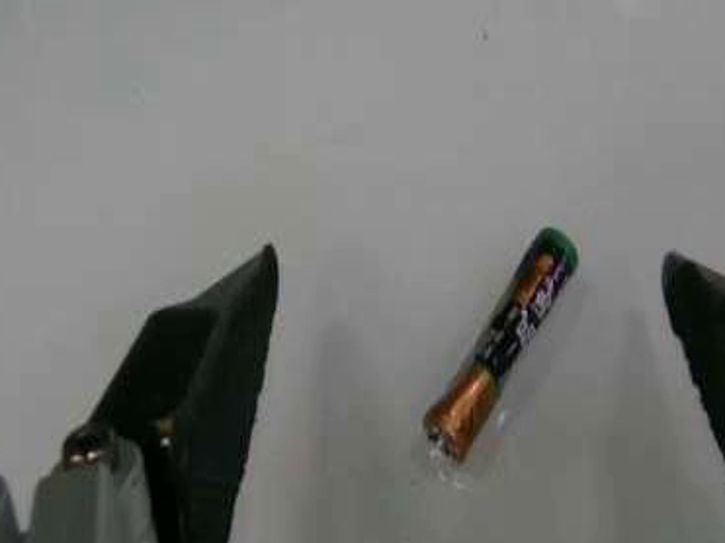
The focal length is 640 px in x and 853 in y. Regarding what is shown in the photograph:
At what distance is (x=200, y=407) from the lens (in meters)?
0.09

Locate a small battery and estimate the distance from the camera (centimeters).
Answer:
[501, 344], 12.2 centimeters

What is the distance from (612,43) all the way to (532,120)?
1.15 inches

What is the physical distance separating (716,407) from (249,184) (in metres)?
0.11

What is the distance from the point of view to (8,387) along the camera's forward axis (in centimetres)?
14.9

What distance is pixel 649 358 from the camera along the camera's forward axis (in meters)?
0.12

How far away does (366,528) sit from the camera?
0.12 meters

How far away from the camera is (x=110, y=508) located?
2.98 inches

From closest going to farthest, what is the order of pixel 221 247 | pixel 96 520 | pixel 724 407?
pixel 96 520 < pixel 724 407 < pixel 221 247

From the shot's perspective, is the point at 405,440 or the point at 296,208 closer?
the point at 405,440

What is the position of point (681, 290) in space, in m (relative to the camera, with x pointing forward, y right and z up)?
(0.118, 0.062, -0.003)

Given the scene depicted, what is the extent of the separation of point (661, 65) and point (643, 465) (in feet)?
0.27

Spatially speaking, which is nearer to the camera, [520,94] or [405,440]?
[405,440]

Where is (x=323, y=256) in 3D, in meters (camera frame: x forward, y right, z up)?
(0.149, -0.009, 0.002)

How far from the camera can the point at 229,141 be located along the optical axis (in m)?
0.17

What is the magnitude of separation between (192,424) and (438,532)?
5.1 centimetres

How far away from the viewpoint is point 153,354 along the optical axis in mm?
98

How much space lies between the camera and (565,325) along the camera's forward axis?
5.06 inches
